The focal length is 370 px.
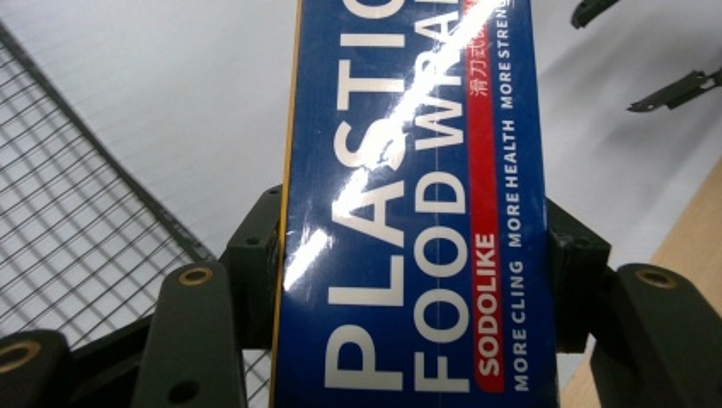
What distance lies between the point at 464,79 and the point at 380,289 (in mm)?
52

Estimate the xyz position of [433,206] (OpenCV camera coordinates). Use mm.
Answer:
(15, 0, 79)

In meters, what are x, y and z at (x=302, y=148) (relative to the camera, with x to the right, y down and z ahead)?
(-0.013, -0.013, 0.083)

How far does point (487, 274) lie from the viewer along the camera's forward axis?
0.247 ft

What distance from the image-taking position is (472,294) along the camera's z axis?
0.243 ft

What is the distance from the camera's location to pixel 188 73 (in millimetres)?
265

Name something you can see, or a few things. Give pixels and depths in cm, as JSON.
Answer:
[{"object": "box", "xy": [409, 211], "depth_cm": 7.9}]

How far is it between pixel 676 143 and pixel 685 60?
0.270 ft

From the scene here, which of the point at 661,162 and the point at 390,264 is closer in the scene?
the point at 390,264

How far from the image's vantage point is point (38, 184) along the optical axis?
23.6 centimetres

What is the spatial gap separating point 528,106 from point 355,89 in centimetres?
4.0

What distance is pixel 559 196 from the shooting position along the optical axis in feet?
0.874

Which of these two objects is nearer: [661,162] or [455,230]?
[455,230]

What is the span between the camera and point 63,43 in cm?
26.3

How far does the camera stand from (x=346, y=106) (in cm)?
8.6

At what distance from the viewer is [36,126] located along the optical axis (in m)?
0.246

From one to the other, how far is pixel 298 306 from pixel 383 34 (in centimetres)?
6.6

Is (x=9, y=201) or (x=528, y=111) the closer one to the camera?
(x=528, y=111)
